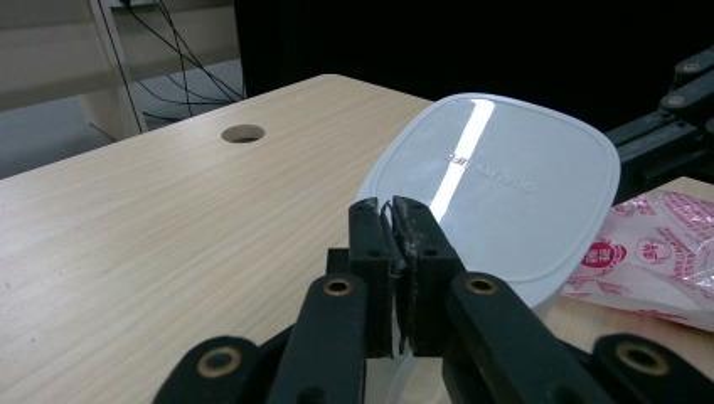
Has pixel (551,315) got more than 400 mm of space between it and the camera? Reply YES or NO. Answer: NO
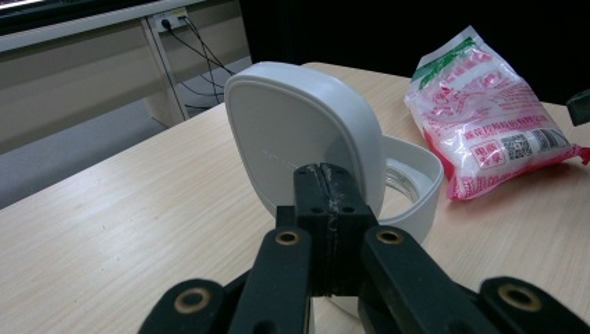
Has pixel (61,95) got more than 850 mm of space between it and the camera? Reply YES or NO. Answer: YES
